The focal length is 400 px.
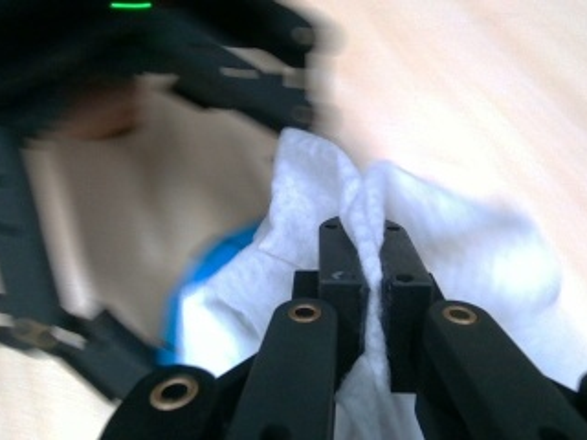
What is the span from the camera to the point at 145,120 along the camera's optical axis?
0.181 meters

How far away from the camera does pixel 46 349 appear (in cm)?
9.7

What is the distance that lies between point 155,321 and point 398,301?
0.096 m

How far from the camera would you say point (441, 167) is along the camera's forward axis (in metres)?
0.158

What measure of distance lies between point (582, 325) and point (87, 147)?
20.2 centimetres

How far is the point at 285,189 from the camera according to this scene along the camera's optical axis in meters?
0.096

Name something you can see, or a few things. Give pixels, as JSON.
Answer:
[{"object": "white wipe", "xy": [483, 241]}]

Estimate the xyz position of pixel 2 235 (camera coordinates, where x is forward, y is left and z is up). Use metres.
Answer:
(0.091, 0.064, -0.003)

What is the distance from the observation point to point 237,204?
0.514 feet

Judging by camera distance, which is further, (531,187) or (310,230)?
(531,187)

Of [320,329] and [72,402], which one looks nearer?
[320,329]

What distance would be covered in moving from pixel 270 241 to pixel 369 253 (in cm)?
2.5

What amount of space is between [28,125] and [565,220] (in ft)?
0.563

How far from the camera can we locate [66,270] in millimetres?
149

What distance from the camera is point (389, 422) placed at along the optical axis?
0.235ft

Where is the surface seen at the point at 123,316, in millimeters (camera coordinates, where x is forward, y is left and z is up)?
(139, 57, -33)

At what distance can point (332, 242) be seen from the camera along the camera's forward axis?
0.277ft

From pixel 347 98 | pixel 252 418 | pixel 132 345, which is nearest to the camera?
pixel 252 418
